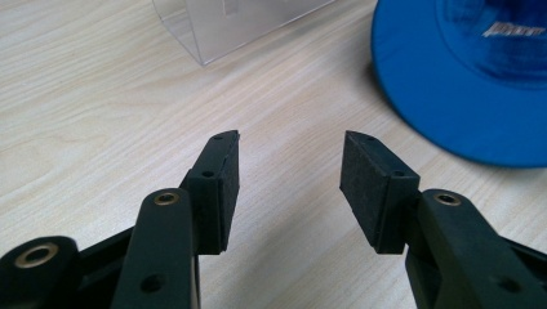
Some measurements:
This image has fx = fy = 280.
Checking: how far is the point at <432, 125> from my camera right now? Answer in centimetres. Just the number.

17

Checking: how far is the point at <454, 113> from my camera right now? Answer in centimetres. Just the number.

17

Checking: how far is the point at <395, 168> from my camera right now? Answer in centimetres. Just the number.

8

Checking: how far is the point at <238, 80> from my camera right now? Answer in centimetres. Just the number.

19

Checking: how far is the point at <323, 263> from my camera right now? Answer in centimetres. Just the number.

13

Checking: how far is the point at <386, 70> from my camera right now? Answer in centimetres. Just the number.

18

